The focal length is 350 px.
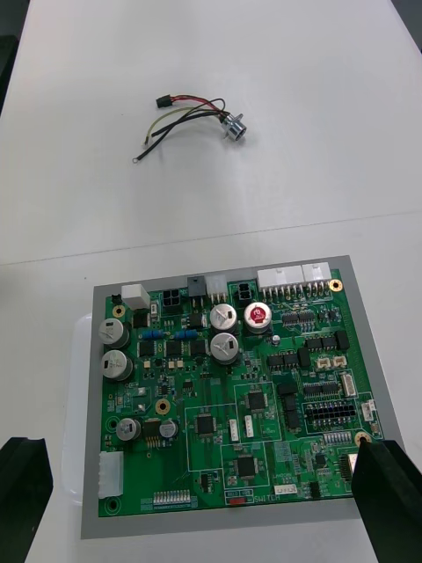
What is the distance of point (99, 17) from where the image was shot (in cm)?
70.8

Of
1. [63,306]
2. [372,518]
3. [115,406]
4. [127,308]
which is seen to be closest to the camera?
[372,518]

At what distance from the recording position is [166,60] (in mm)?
615

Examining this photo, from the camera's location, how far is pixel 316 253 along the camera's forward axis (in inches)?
16.20

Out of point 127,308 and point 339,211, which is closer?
point 127,308

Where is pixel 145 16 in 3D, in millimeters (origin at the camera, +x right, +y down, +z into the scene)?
(-122, -537, 689)

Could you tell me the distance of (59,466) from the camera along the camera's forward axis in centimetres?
33.9

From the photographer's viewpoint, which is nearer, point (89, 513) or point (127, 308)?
point (89, 513)

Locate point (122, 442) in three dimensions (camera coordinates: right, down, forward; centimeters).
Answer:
(-5.3, 10.2, 21.8)

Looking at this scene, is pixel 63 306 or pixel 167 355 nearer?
pixel 167 355

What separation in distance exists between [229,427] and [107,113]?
1.787 feet

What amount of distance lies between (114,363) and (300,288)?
136 millimetres

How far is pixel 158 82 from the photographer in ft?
1.935

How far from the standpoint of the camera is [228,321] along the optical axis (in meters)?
0.227

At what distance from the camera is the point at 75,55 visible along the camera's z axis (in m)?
0.655

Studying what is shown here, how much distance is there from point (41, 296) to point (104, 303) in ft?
0.689

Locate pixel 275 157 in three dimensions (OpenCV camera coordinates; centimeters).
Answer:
(9.8, -17.7, 48.7)

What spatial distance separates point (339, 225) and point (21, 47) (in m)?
0.723

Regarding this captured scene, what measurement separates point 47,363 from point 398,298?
15.58 inches

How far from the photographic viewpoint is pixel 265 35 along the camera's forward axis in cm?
61.4

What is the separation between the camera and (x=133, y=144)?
53.0 centimetres

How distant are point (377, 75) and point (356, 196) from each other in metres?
0.250

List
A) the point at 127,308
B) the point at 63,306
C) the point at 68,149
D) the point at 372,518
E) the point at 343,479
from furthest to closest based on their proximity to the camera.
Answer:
1. the point at 68,149
2. the point at 63,306
3. the point at 127,308
4. the point at 343,479
5. the point at 372,518
